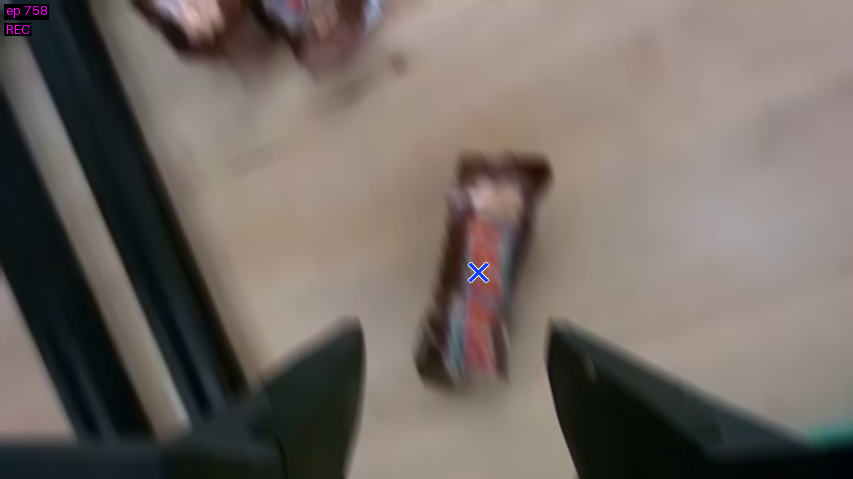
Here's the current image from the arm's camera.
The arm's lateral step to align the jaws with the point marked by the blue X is 1.1 cm right.
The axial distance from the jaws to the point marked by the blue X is 5.8 cm.
